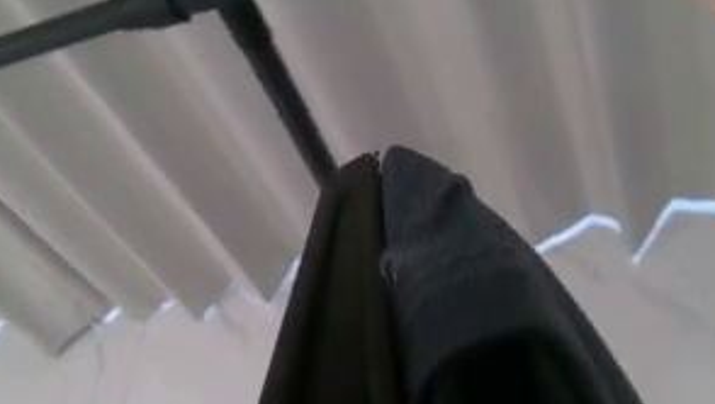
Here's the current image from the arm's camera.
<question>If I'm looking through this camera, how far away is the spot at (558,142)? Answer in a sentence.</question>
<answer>It's roughly 1.43m from the lens.</answer>
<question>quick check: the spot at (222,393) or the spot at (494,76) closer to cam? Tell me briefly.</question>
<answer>The spot at (494,76), by the look of it.</answer>
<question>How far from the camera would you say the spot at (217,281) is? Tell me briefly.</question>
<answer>1.75m.</answer>
